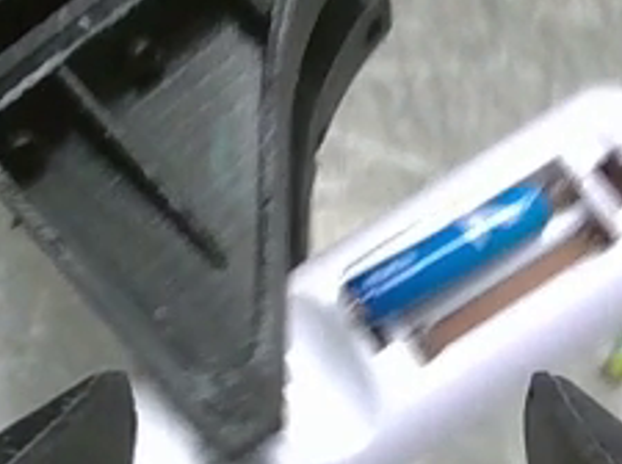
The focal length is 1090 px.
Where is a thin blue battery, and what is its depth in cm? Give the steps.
Pixel: (443, 261)
Endpoints: (358, 306), (549, 200)
Span in pixels = √((549 − 358)² + (306 − 200)²) = 218 px
True span ≈ 4.3 cm
Depth = focal length × true span / span in pixels = 1090 × 4.3 / 218 = 21.5 cm
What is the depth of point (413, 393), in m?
0.205
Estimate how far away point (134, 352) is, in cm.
20.3
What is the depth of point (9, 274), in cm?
42.0
